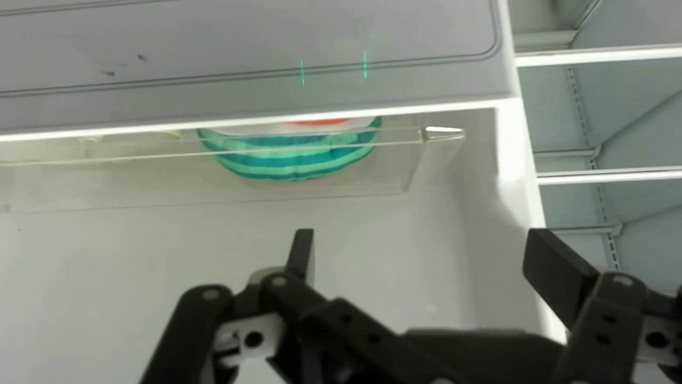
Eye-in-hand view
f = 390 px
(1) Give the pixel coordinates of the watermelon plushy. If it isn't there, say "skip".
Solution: (293, 160)
